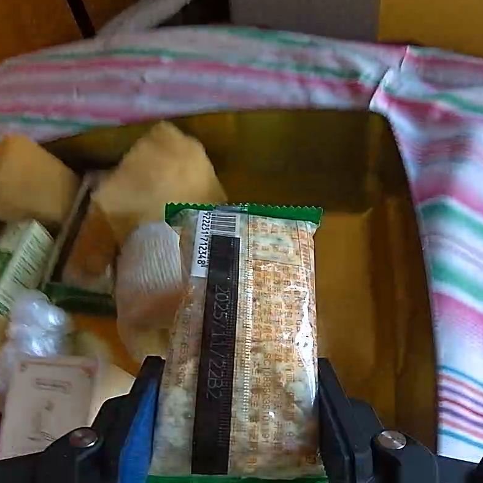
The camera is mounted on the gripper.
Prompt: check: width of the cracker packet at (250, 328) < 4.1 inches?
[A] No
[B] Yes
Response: [B] Yes

